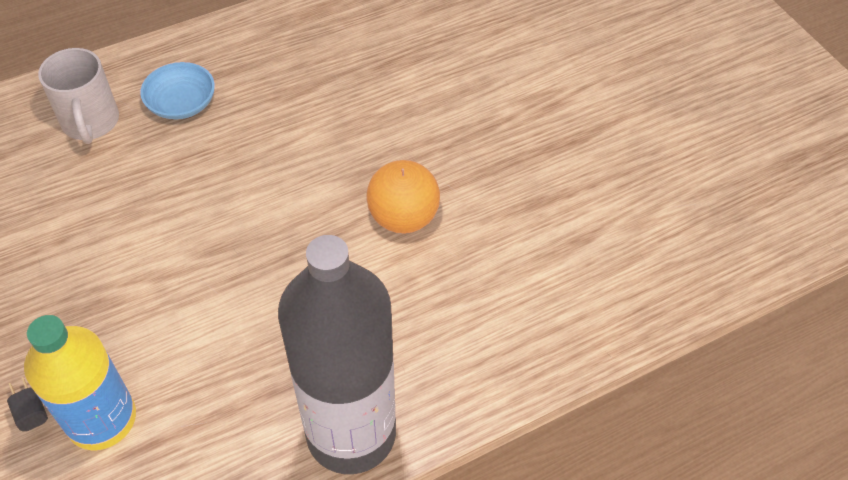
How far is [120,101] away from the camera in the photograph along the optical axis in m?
1.18

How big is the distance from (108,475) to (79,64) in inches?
19.60

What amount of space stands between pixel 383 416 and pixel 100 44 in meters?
1.71

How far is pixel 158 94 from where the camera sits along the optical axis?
118.0 centimetres

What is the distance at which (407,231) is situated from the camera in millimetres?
1043

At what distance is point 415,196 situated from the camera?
3.336 ft

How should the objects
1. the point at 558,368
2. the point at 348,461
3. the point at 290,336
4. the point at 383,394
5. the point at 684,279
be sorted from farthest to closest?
the point at 684,279 → the point at 558,368 → the point at 348,461 → the point at 383,394 → the point at 290,336

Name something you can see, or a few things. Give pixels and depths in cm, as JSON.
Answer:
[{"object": "mug", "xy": [83, 103], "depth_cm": 109.9}, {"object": "bowl", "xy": [177, 90], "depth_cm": 118.7}]

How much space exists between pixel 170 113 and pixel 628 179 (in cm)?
55.3

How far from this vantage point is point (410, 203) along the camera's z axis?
1.02 meters

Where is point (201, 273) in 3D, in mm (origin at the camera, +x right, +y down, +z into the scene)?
(-240, 36, 1039)

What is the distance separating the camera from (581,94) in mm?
1194

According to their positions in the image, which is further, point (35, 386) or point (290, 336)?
point (35, 386)

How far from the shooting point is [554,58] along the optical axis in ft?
4.03

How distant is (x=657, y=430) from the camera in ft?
5.64

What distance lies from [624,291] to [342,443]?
0.36m

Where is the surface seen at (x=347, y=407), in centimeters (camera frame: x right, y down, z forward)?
(-6.3, 13.8, 79.1)

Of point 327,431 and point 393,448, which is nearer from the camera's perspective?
point 327,431
